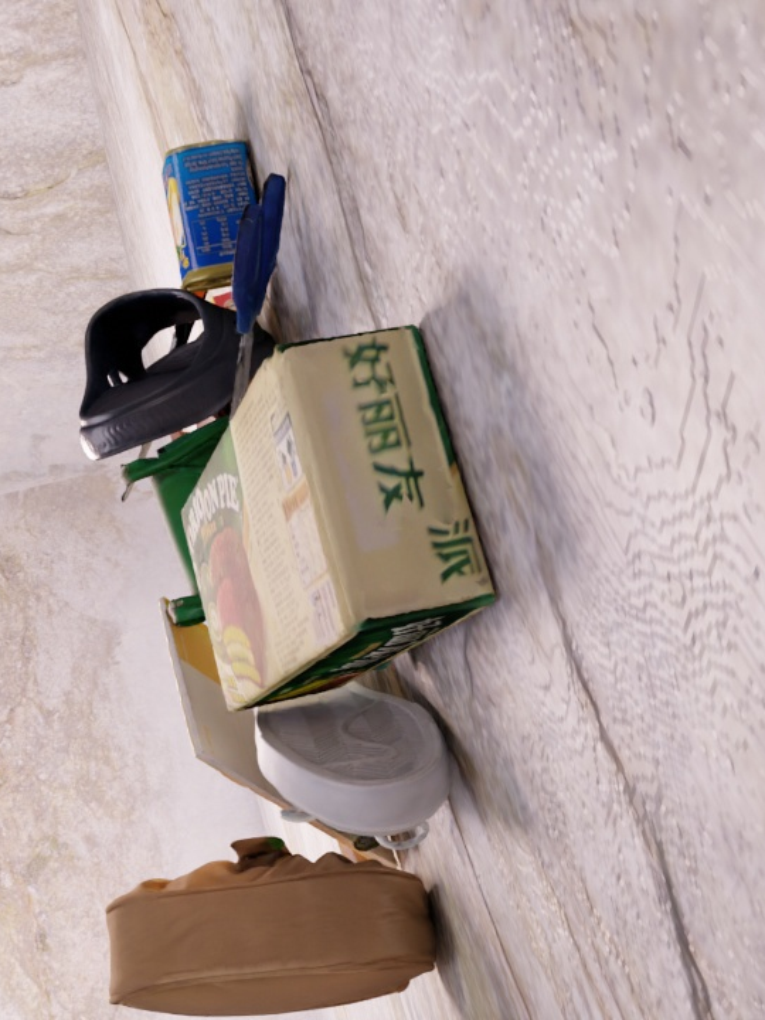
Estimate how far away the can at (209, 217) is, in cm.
84.2
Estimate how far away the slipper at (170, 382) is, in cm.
82.4
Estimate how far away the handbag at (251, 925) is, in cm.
82.1
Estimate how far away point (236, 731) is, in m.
0.886
